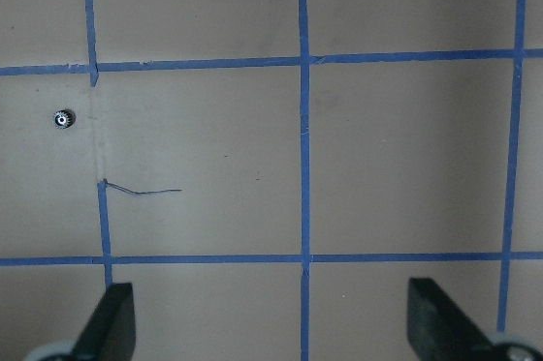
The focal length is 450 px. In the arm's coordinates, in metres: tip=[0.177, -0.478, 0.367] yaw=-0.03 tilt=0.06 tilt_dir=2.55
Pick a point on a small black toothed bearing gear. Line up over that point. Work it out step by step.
Small black toothed bearing gear: at (65, 116)
Going straight down, the gripper lands at: (262, 152)
Offset right in the picture ≈ -0.232 m
Offset up in the picture ≈ 0.047 m
Picture right, in the arm's axes = (cos(yaw), sin(yaw)) = (cos(-0.03), sin(-0.03)) = (1.000, -0.030)
Picture up, in the arm's axes = (-sin(yaw), cos(yaw)) = (0.030, 1.000)
Move = offset right × picture right + offset up × picture up = -0.232 × (1.000, -0.030) + 0.047 × (0.030, 1.000) = (-0.231, 0.054) m
Target = tip + move = (0.177, -0.478) + (-0.231, 0.054) = (-0.054, -0.424) m
Length of the move = √((-0.231)² + 0.054²) = 0.237 m
Lined up before moving (within 0.02 m)? 0.237 ≥ 0.02, so no
